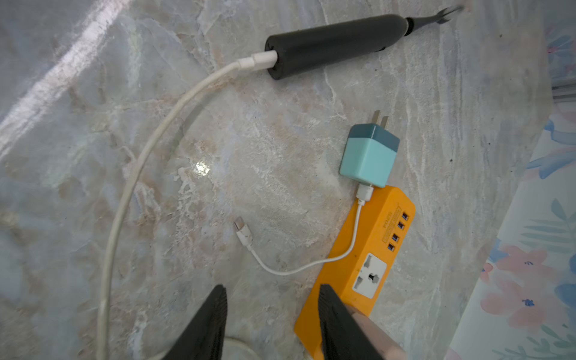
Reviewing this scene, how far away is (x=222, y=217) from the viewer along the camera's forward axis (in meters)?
0.147

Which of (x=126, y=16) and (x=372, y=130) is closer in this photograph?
(x=126, y=16)

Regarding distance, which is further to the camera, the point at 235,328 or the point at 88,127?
the point at 235,328

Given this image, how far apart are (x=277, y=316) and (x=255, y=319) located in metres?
0.022

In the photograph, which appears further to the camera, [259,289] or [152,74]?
[259,289]

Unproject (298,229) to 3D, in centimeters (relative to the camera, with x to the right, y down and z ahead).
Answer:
(2.0, 4.0, 17.9)

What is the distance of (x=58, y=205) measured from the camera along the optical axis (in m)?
0.107

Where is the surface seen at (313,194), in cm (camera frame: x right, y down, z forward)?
(3.4, 1.2, 18.1)

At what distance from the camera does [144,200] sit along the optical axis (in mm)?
124

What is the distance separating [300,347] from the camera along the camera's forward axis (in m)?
0.202

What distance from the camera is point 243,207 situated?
0.153m

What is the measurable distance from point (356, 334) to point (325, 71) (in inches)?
6.60

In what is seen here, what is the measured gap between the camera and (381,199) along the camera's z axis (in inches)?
7.24

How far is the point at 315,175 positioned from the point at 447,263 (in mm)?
308

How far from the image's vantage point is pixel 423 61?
0.734ft

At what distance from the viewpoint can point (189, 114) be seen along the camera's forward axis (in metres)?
0.128

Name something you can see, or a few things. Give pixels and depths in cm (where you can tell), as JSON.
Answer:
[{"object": "teal charger", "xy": [369, 154], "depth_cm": 16.9}, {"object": "white cable", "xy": [259, 59]}, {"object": "black electric toothbrush", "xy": [336, 43], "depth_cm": 14.5}, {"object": "loose USB-C plug", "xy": [243, 232], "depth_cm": 15.2}, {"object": "orange power strip", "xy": [367, 249], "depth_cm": 17.8}]

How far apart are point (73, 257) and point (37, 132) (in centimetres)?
6.4
